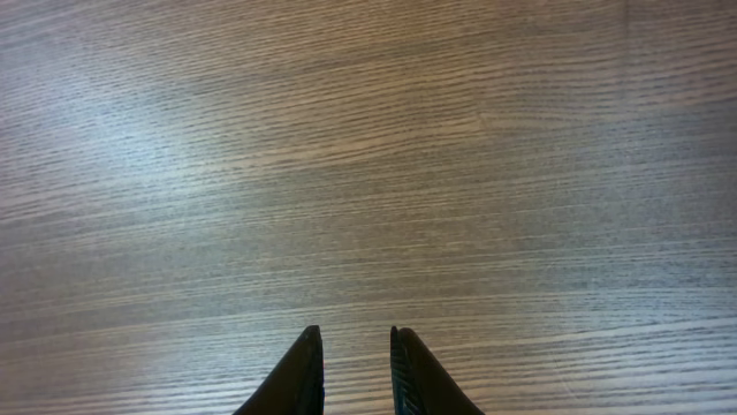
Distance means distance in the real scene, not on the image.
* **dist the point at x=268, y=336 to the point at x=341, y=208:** 3.7 in.
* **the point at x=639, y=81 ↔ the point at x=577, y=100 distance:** 1.3 in.
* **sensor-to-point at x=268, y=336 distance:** 9.2 in.
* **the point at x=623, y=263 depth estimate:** 8.2 in.
